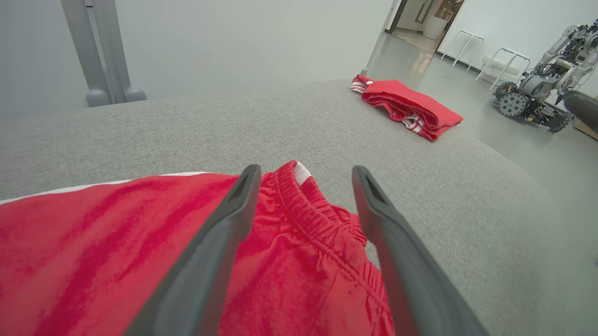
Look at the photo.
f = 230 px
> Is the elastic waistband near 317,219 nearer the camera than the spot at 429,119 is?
Yep
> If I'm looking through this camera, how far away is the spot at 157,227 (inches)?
Approximately 5.3 in
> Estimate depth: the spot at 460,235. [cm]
Approximately 22.8 cm
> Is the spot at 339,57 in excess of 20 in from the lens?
Yep
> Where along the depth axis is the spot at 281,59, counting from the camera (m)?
Approximately 0.726 m
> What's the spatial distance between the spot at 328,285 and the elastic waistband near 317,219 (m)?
Approximately 0.036 m
